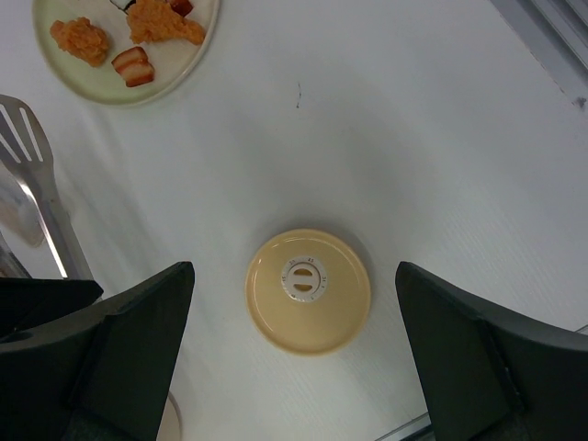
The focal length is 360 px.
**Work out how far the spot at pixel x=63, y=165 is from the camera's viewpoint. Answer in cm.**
38.5 centimeters.

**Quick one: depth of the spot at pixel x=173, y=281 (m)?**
0.127 meters.

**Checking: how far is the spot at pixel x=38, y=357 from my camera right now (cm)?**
6.2 centimeters.

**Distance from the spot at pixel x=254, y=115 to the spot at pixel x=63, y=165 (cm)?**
22.0 centimeters.

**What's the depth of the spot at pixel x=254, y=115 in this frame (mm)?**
338 millimeters.

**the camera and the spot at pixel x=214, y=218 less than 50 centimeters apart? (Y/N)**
Y.

